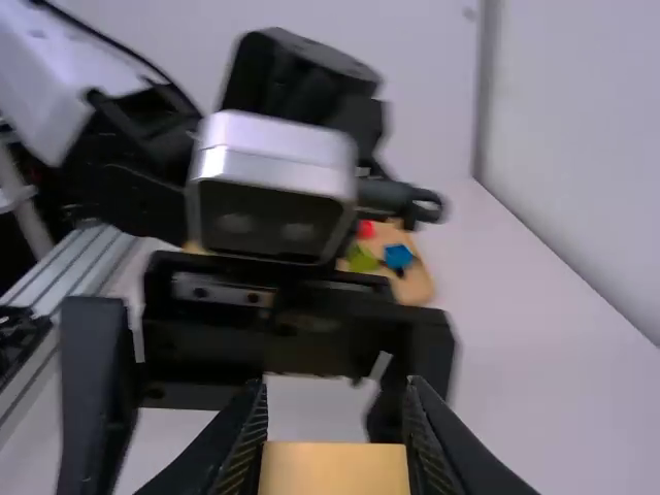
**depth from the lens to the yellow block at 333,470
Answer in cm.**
Depth: 8.4 cm.

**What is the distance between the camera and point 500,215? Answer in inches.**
Point 500,215 sits about 27.7 in away.

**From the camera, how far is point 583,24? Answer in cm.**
Roughly 51.0 cm.

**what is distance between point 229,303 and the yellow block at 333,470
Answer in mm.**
Looks like 85 mm.

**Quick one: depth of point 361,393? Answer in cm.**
40.4 cm or so.

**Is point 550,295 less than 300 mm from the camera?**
No.

